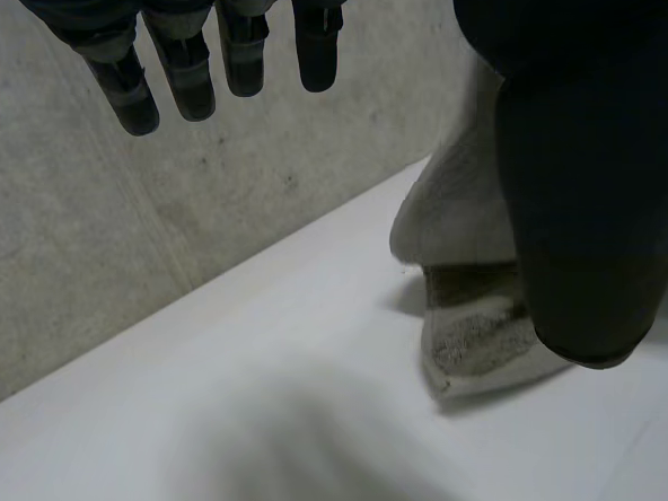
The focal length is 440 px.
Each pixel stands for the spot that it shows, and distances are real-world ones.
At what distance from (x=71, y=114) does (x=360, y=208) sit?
39.3 centimetres

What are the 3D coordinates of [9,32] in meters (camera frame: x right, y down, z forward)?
(-0.354, -0.239, 0.484)

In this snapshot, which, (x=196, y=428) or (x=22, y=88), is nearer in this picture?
(x=196, y=428)

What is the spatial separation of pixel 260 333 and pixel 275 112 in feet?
1.270

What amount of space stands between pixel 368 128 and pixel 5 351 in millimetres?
605

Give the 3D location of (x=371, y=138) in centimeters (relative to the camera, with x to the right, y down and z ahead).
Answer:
(6.5, -19.5, 77.2)

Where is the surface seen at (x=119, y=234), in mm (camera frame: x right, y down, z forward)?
(-270, -21, 555)

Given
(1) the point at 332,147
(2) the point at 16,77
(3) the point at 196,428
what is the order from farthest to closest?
(1) the point at 332,147, (2) the point at 16,77, (3) the point at 196,428

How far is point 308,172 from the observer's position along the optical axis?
0.704 meters

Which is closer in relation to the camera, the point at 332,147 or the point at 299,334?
the point at 299,334

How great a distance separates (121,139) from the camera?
0.551 m

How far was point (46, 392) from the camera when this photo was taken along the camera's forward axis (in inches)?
18.48

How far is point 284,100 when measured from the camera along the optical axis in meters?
0.674

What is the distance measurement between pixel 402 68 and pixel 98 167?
538 millimetres

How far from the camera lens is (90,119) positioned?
53.1 centimetres

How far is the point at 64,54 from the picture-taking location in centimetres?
51.2

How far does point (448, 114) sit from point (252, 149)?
0.432m

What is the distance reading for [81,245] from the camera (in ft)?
1.748

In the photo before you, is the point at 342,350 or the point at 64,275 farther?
the point at 64,275

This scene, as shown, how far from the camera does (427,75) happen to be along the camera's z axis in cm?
83.7

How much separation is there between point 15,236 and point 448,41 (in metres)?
0.794

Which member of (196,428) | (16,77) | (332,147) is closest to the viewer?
(196,428)

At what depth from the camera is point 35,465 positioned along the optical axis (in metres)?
0.338
